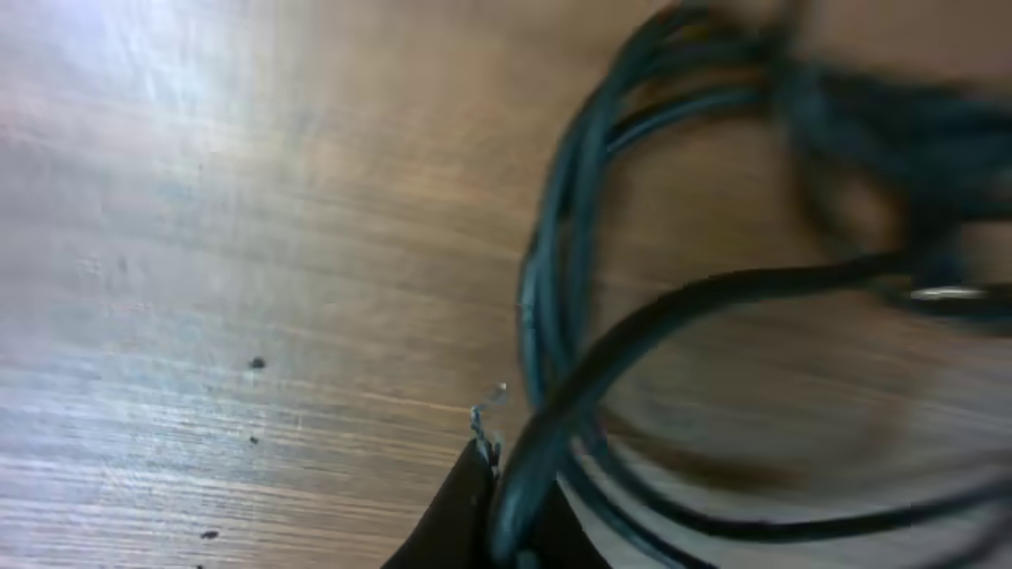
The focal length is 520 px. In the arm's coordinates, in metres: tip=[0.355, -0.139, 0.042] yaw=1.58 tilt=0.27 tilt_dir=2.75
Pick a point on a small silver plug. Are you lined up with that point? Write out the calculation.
Small silver plug: at (951, 294)
Where the gripper would land: (484, 369)
Error right in the picture ≈ 0.139 m
Error up in the picture ≈ 0.020 m
Picture right, in the arm's axes = (cos(yaw), sin(yaw)) = (cos(1.58), sin(1.58)) = (-0.009, 1.000)
Picture up, in the arm's axes = (-sin(yaw), cos(yaw)) = (-1.000, -0.009)
Move = error right × picture right + error up × picture up = 0.139 × (-0.009, 1.000) + 0.020 × (-1.000, -0.009) = (-0.021, 0.139) m
Target = tip + move = (0.355, -0.139) + (-0.021, 0.139) = (0.334, 0.000) m
Length of the move = √((-0.021)² + 0.139²) = 0.141 m
Lined up (within 0.02 m)? 0.141 ≥ 0.02, so no
